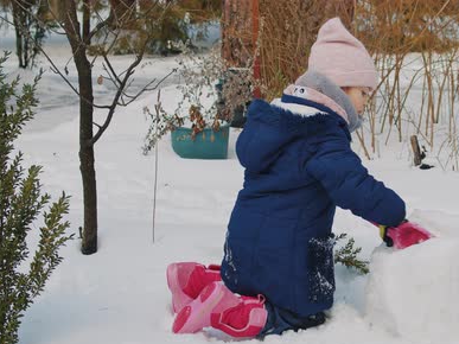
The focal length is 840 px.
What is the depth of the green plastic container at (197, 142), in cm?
553.1
